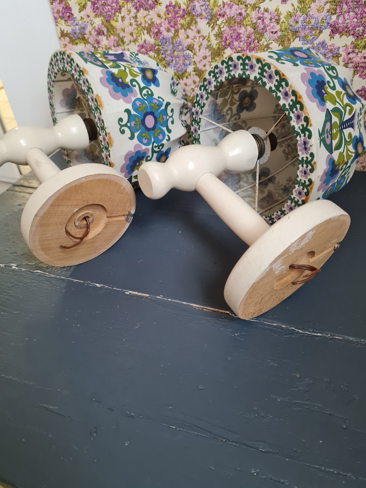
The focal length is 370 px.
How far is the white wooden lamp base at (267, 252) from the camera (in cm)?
38.4
